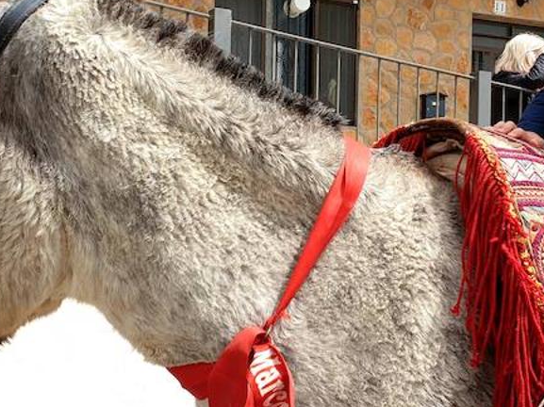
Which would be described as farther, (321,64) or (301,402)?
(321,64)

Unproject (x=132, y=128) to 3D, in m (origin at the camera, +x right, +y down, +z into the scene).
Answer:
(-0.28, -0.15, 1.91)

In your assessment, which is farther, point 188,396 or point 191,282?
point 188,396

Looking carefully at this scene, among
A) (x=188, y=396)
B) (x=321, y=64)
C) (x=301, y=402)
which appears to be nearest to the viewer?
(x=301, y=402)

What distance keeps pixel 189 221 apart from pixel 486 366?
657mm

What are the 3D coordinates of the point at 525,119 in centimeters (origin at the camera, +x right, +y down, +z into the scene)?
(75, -25, 276)

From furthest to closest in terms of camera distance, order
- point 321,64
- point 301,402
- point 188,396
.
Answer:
1. point 321,64
2. point 188,396
3. point 301,402

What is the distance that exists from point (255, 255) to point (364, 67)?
794 cm

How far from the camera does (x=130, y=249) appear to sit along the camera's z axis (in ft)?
6.21

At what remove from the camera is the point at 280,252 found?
191cm

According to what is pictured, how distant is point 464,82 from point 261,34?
2.48m

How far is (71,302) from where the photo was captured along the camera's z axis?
4973mm

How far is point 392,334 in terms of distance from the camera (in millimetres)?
1836

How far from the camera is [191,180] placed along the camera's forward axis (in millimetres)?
1912

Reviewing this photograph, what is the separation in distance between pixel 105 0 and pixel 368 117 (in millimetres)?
7720

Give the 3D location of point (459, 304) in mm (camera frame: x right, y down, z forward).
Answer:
(370, 200, 1851)

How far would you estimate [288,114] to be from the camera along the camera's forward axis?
6.64 feet

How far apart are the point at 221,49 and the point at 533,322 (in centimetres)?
89

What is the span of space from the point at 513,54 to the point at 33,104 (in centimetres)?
647

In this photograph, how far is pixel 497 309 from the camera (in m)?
1.82

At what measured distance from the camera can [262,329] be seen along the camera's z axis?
1826 millimetres

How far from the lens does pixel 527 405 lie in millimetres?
1727
